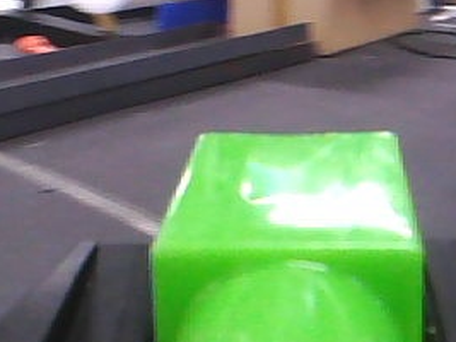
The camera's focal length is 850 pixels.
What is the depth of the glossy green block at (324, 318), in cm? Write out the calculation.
Actual size ~ 3.2 cm
Endpoints: (156, 318), (422, 318)
Apparent size = 422 - 156 = 266 px
Depth = focal length * actual size / apparent size = 850 * 3.2 / 266 = 10.2 cm
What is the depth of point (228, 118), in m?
1.334
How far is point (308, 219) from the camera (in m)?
0.105
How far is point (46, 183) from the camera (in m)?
1.059
